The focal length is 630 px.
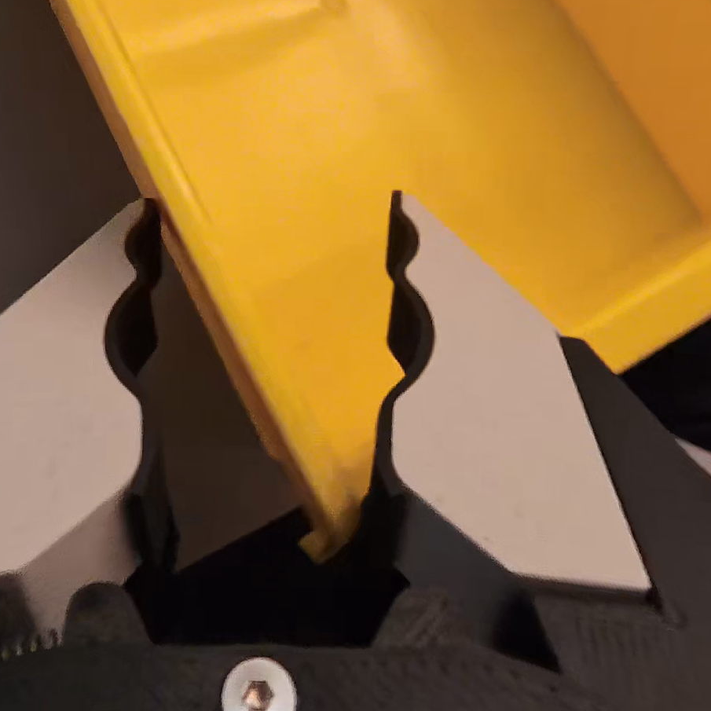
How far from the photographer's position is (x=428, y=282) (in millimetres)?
105

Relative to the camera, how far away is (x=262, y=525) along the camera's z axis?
0.607 ft

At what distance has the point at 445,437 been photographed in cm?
8.1

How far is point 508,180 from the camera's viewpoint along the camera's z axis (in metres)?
0.226

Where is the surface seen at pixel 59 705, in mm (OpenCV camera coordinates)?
(-24, 27, 52)

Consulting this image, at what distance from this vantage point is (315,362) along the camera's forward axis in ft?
0.636

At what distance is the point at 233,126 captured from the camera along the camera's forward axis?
0.645 ft

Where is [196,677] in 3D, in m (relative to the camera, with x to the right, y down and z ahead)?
(-0.014, 0.025, 0.055)

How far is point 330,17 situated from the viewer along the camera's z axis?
0.213 meters

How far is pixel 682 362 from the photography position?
15.96 inches

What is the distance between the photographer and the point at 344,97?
0.210 meters
